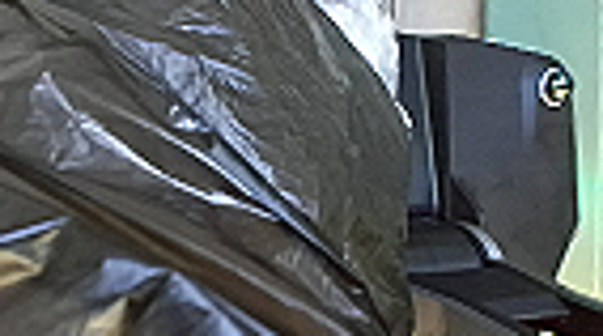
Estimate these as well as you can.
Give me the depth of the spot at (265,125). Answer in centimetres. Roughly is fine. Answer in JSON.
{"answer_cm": 15}
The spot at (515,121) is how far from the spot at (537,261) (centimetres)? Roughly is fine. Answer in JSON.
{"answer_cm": 20}
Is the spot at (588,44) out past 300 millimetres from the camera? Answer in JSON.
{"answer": true}
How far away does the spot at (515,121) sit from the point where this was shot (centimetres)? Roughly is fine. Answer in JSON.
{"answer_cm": 52}
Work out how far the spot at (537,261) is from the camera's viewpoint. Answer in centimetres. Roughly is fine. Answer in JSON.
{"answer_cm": 53}
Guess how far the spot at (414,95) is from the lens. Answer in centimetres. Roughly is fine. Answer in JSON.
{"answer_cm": 52}
